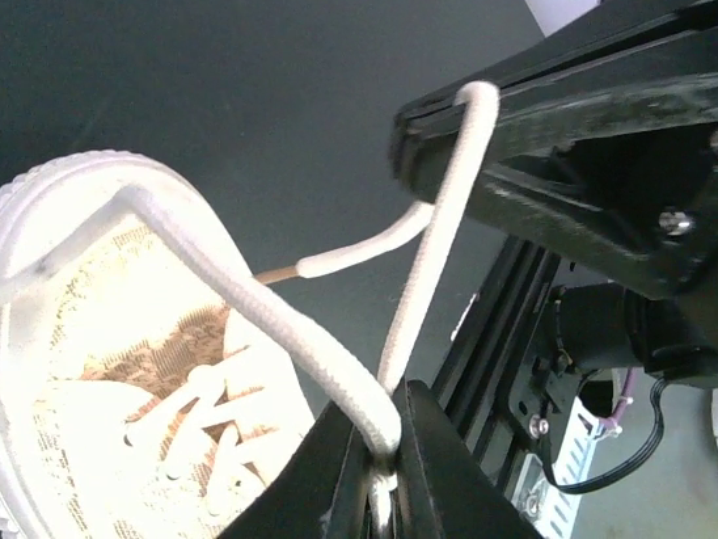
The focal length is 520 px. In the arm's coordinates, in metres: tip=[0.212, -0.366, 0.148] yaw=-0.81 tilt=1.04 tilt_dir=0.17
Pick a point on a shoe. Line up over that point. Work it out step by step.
Shoe: at (93, 433)
Going straight down, the gripper lands at: (191, 409)
Error right in the image: about -0.025 m
Error up in the image: about -0.007 m
Image right, in the arm's axes = (cos(yaw), sin(yaw)) = (cos(-0.81), sin(-0.81)) = (0.689, -0.724)
Image up, in the arm's axes = (-sin(yaw), cos(yaw)) = (0.724, 0.689)
Move = error right * image right + error up * image up = -0.025 * (0.689, -0.724) + (-0.007) * (0.724, 0.689) = (-0.022, 0.013) m
New position = tip + move = (0.212, -0.366) + (-0.022, 0.013) = (0.190, -0.353) m
Length of the move = sqrt((-0.022)^2 + 0.013^2) = 0.026 m
Lined up to begin with (within 0.02 m)? 0.026 >= 0.02, so no
